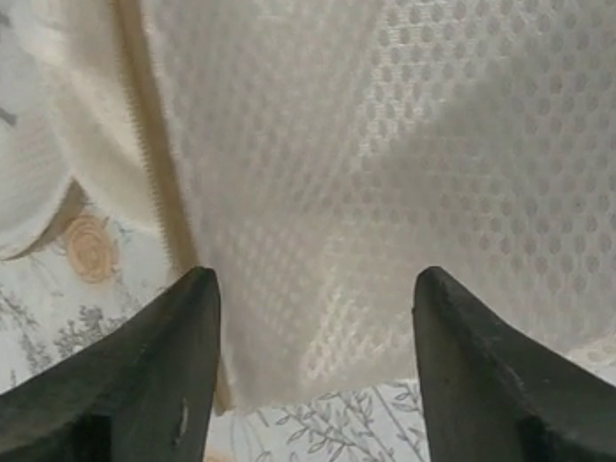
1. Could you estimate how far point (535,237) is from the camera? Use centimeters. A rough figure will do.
16 cm
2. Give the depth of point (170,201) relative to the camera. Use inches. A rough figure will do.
6 in
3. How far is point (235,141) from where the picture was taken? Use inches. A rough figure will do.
6 in
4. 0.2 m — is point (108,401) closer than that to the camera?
Yes
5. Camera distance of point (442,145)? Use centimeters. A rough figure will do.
17 cm
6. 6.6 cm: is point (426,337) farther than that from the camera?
Yes
